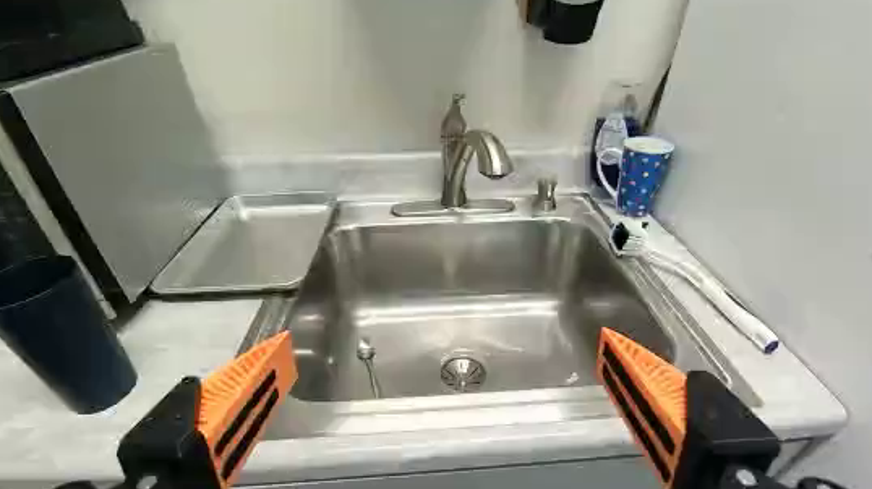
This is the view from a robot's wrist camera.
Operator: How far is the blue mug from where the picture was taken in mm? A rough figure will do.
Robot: 742 mm
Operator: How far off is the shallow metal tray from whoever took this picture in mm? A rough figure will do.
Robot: 714 mm
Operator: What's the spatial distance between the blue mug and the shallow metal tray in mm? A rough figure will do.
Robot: 759 mm
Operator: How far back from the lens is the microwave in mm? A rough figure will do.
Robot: 533 mm
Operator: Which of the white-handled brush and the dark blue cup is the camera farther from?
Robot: the white-handled brush
